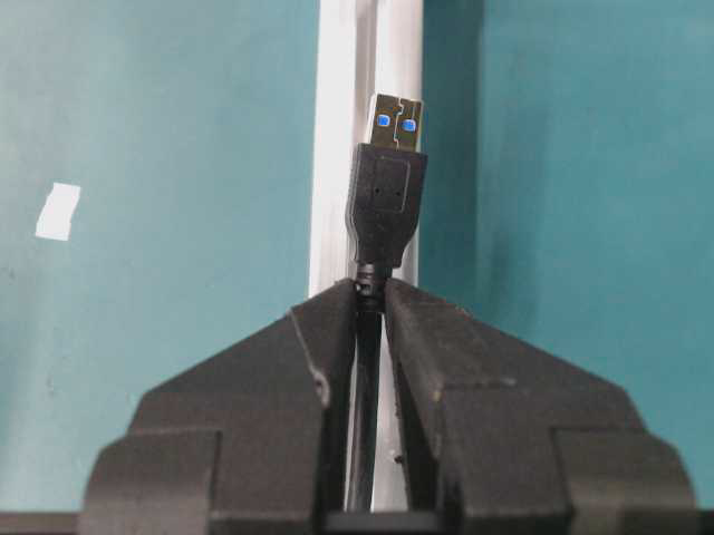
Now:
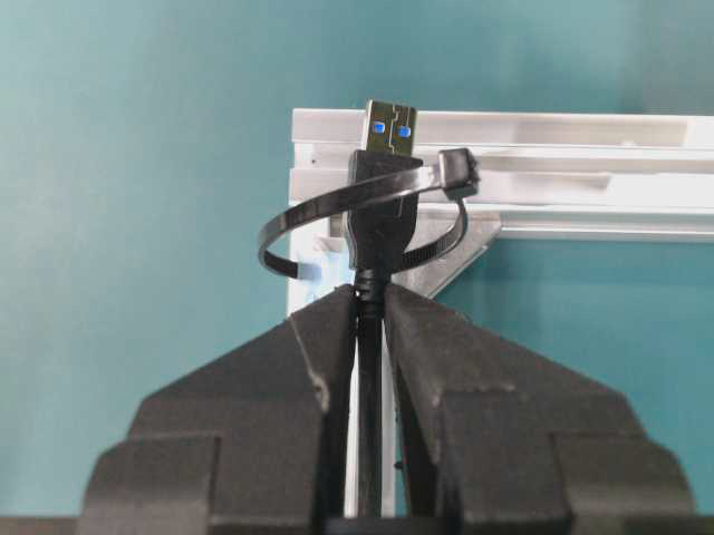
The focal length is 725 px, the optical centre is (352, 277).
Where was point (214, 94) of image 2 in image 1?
out of view
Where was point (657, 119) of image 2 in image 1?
out of view
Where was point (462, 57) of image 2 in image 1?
out of view
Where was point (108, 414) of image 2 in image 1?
[155, 80]
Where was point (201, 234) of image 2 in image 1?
out of view
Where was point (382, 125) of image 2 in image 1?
moved
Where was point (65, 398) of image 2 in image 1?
[115, 67]
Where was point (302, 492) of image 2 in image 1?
on the gripper
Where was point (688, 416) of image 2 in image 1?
[681, 84]
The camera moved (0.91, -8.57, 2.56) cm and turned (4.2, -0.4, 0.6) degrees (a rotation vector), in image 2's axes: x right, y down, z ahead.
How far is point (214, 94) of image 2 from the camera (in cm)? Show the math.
Same point in image 1: out of view, so can't triangulate
Estimated depth ≈ 23.8 cm
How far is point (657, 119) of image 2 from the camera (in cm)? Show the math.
Same point in image 1: out of view, so can't triangulate
Estimated depth ≈ 19.8 cm
